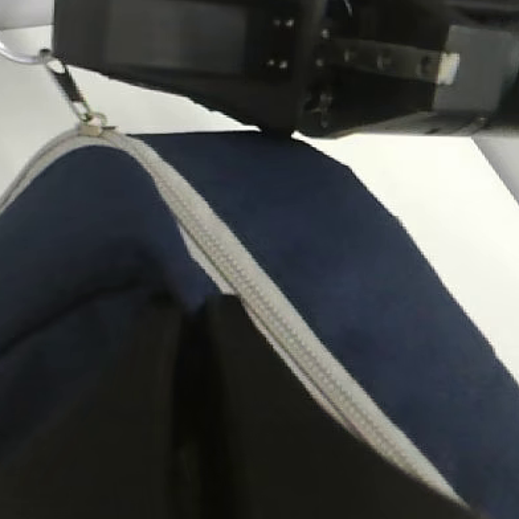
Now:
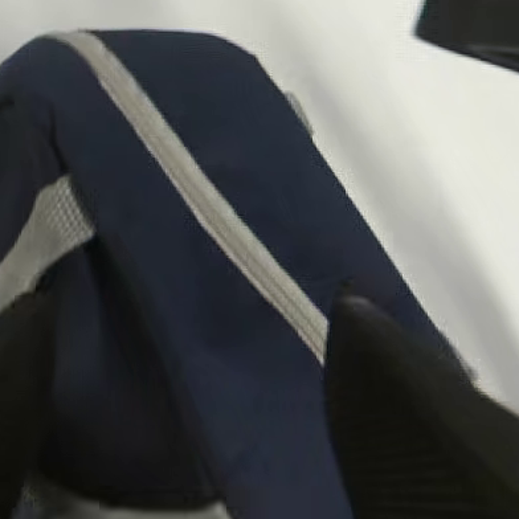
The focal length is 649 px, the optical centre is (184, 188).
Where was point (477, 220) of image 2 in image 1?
[471, 317]
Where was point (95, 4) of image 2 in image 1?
[34, 117]
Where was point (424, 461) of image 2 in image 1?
on the gripper
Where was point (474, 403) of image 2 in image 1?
on the gripper
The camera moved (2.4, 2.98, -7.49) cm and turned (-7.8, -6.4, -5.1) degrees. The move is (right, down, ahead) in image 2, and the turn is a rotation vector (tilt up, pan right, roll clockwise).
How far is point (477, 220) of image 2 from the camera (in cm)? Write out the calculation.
In image 1: (471, 317)
Lens distortion: small
Corrected for the turn = (471, 317) rotated by (7.8, 6.4, 5.1) degrees = (546, 261)
Shift in x = 546 - 477 = 69 px
Pixels from centre = 546 - 184 = 362 px
Depth = (focal length × move right - pixels from centre × move ahead) / shift = (649 × 2.4 - 362 × (-7.49)) / 69 = (1557.6 - (-2711.38)) / 69 = 4268.98 / 69 = 61.9 cm
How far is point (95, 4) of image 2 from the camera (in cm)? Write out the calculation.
In image 1: (34, 117)
Lens distortion: small
Corrected for the turn = (34, 117) rotated by (7.8, 6.4, 5.1) degrees = (117, 18)
Shift in x = 117 - 95 = 22 px
Pixels from centre = 117 - 184 = -67 px
Depth = (focal length × move right - pixels from centre × move ahead) / shift = (649 × 2.4 - (-67) × (-7.49)) / 22 = (1557.6 - 501.83) / 22 = 1055.77 / 22 = 48.0 cm
